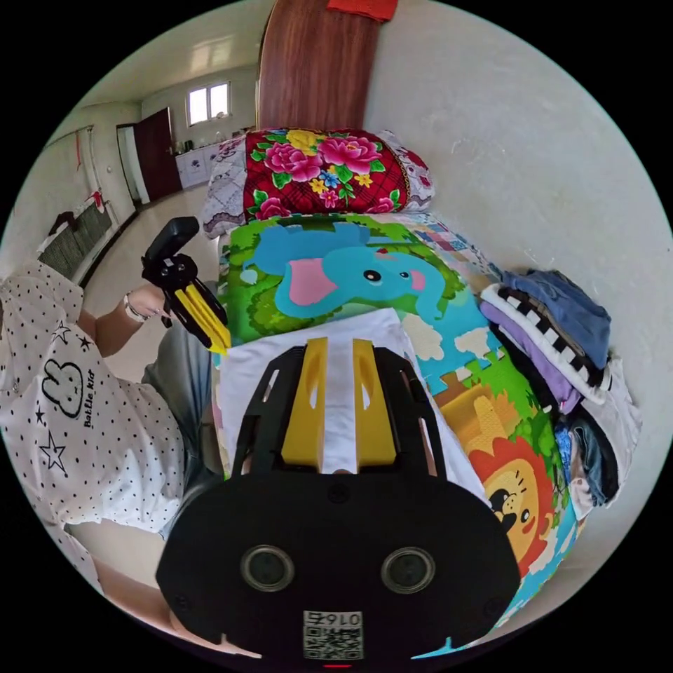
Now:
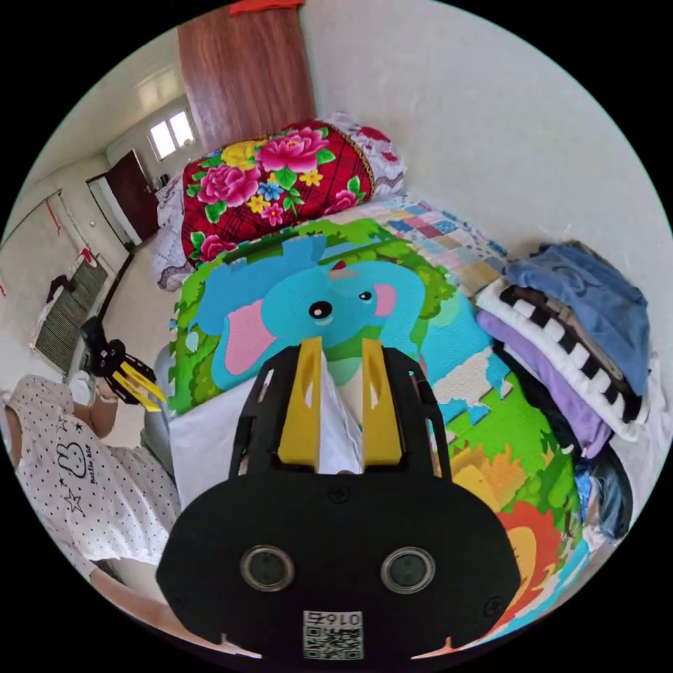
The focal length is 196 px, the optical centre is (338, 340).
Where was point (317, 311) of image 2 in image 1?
[370, 276]
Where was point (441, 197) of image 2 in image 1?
[457, 223]
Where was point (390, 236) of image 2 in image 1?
[418, 241]
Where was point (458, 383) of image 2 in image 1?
[469, 342]
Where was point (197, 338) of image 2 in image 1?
[255, 275]
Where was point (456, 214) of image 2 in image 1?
[467, 238]
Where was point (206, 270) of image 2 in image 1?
[259, 226]
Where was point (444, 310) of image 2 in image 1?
[457, 297]
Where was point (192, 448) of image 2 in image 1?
[247, 362]
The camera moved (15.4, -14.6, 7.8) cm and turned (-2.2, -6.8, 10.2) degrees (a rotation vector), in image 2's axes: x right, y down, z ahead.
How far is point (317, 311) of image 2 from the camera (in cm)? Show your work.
Match in image 1: (370, 276)
Lens distortion: small
Corrected for the turn = (370, 276) rotated by (2.2, 6.8, -10.2) degrees = (382, 259)
Parallax in x = 382 - 317 = 65 px
Pixels from centre = 382 - 338 = 44 px
Depth = (focal length · move right - pixels from centre · move ahead) / parallax = (196 · 15.4 - 44 · 7.8) / 65 = (3018.4 - 343.2) / 65 = 2675.2 / 65 = 41.2 cm
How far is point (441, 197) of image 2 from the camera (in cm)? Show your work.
Match in image 1: (457, 223)
Lens distortion: too large to triangulate
Estimated depth ≈ 58.0 cm
